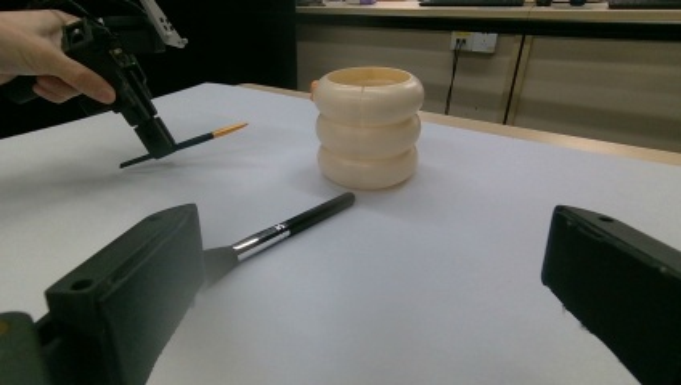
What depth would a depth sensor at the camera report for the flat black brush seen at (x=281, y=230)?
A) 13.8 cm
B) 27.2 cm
B
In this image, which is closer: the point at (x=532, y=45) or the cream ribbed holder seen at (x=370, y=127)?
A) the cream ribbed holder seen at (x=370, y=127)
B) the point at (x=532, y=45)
A
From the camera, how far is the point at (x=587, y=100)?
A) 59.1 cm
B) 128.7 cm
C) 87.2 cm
B
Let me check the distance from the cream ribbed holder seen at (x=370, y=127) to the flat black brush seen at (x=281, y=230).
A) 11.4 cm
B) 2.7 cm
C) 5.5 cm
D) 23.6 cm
A
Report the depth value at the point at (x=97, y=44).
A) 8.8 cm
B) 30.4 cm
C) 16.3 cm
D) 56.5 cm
B
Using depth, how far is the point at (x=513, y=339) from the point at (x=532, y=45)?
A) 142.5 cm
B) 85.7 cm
A
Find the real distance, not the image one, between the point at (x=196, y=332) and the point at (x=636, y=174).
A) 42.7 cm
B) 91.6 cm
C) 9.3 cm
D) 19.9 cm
A
